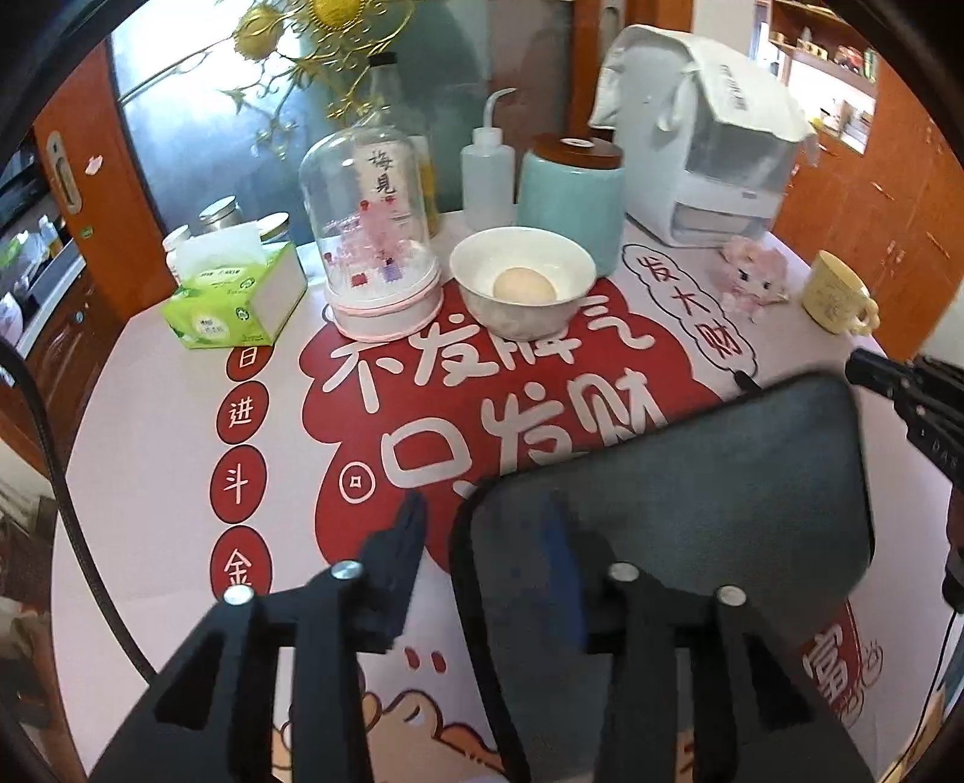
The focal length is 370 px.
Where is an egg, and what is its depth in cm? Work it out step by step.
Pixel: (523, 286)
Edges: (494, 282), (555, 289)
Span in pixels = √((555 − 494)² + (289 − 282)²) = 61 px
Physical span ≈ 4.8 cm
Depth = focal length × physical span / span in pixels = 370 × 4.8 / 61 = 29.1 cm
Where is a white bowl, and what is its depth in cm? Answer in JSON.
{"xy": [490, 251], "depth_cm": 29.6}
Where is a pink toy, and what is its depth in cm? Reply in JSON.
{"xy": [754, 267], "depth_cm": 29.0}
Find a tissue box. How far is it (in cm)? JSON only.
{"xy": [226, 305], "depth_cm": 26.3}
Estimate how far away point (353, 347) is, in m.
0.305
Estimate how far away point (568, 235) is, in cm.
30.4
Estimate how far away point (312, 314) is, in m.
0.334
